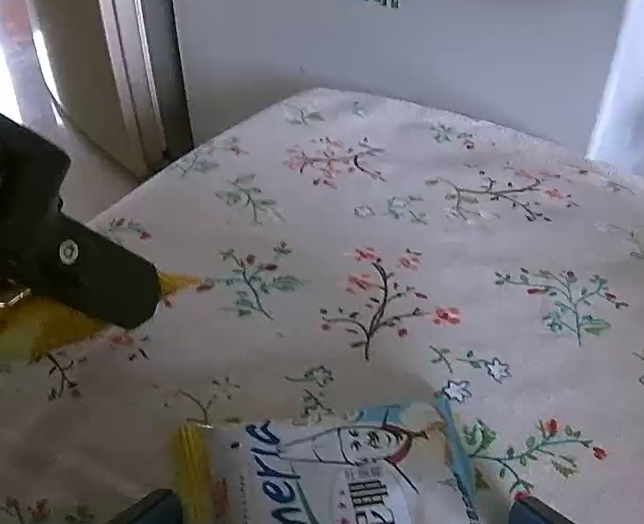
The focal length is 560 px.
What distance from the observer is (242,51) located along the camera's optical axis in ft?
1.771

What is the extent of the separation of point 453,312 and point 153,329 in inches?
4.39

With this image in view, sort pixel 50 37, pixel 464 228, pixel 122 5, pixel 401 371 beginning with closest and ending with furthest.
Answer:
1. pixel 401 371
2. pixel 464 228
3. pixel 122 5
4. pixel 50 37

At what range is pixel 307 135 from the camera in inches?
12.40

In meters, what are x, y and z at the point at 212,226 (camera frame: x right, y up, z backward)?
(-0.048, 0.016, -0.248)

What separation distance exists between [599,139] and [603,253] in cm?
8.6

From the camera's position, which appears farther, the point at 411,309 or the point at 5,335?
the point at 411,309

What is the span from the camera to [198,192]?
27.0 cm

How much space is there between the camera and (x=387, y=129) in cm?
32.4

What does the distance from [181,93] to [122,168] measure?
16.8 cm

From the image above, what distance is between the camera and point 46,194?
80mm

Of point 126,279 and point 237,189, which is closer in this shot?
point 126,279

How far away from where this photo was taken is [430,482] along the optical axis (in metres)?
0.125

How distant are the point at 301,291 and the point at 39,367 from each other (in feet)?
0.338

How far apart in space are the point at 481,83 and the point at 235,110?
338 mm

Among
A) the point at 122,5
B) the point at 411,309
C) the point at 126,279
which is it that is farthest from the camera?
the point at 122,5

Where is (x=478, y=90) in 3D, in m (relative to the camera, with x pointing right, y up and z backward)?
(0.095, 0.110, -0.338)

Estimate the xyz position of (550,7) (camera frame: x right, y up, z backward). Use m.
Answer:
(0.119, 0.143, -0.270)

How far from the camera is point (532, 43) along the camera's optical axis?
0.290 meters

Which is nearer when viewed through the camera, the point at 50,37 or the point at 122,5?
the point at 122,5

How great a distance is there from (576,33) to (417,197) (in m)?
0.129

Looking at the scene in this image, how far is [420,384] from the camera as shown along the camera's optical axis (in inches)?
7.18

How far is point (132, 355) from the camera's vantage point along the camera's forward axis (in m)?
0.192
